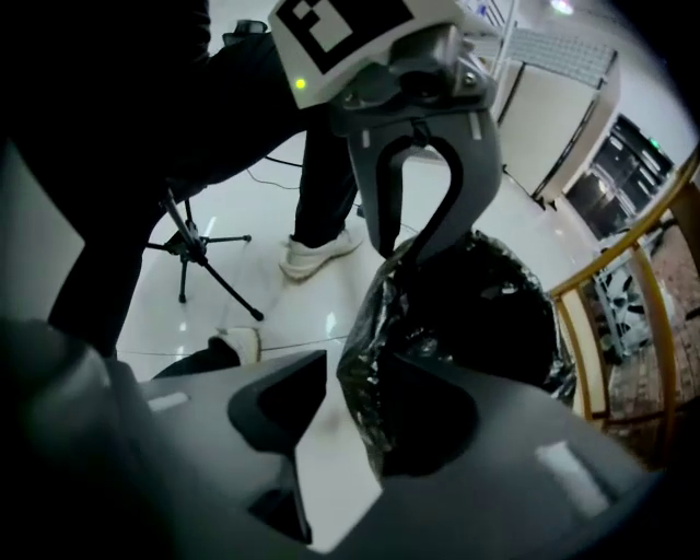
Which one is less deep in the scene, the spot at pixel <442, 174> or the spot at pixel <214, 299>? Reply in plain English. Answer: The nearer one is the spot at pixel <214, 299>.
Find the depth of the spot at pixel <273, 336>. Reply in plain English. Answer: Roughly 36.2 cm.
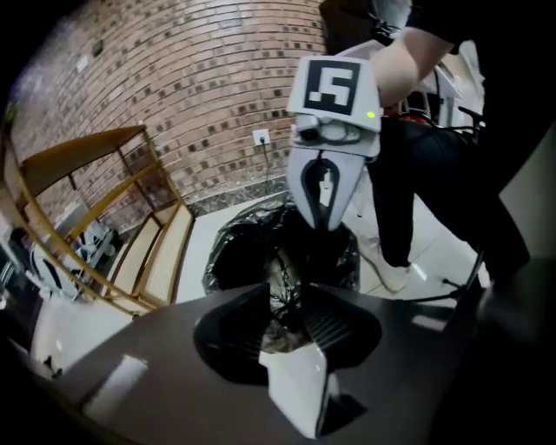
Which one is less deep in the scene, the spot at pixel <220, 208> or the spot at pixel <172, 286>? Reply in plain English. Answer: The nearer one is the spot at pixel <172, 286>.
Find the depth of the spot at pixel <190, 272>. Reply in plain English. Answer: Roughly 52.9 cm.
